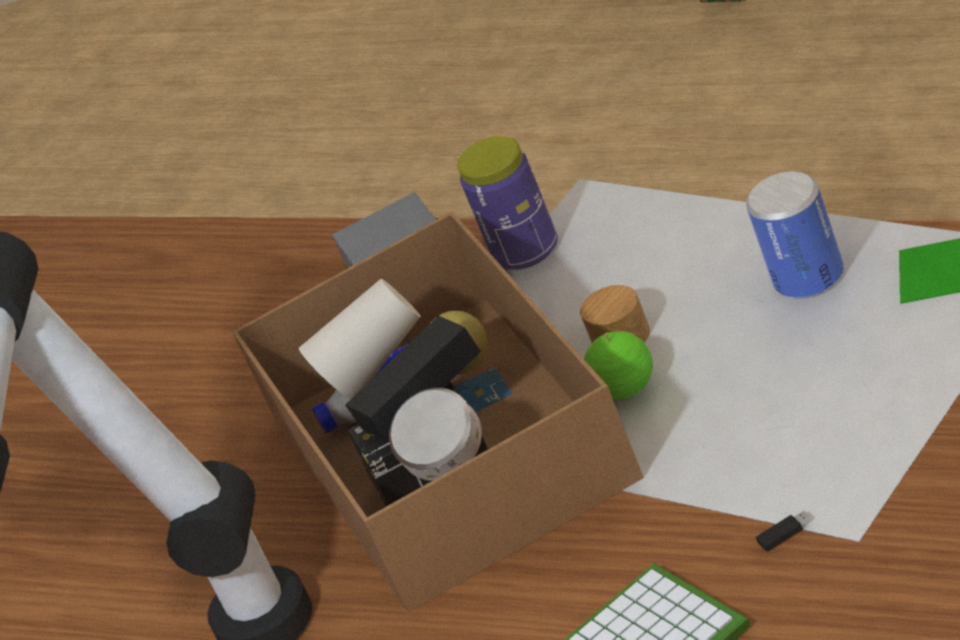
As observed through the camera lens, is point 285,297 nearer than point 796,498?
No

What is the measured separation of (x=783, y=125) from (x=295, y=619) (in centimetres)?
183.5

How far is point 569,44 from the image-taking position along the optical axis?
190.26 inches

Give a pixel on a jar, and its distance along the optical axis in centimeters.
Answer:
(507, 202), 313.1 centimeters

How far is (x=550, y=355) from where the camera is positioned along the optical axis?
2.972 metres

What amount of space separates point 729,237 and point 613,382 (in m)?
0.269

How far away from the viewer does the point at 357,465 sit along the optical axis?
301.9cm

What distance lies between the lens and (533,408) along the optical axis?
2.998m

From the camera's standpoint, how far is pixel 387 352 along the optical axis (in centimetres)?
299.4

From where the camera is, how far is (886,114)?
4403mm

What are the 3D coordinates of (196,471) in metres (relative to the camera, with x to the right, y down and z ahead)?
(-0.261, 0.139, 2.757)

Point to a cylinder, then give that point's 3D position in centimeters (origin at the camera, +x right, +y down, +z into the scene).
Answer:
(614, 313), at (13.5, -0.7, 300.2)

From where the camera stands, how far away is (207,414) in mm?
3176

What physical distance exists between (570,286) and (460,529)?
42.1 cm

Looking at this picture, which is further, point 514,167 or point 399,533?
point 514,167

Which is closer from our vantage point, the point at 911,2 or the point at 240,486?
the point at 240,486

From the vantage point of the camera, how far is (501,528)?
2.826 m

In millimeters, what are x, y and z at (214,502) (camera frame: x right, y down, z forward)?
(-245, 168, 2764)

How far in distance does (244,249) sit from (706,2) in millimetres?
1594
